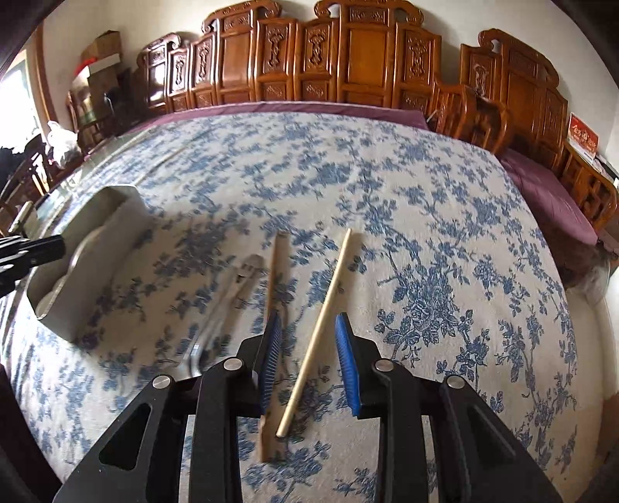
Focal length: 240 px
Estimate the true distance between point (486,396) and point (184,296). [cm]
28

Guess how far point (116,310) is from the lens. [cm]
19

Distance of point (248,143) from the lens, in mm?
396

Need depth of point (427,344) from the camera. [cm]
16

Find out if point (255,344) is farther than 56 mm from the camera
Yes

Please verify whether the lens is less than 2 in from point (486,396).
No

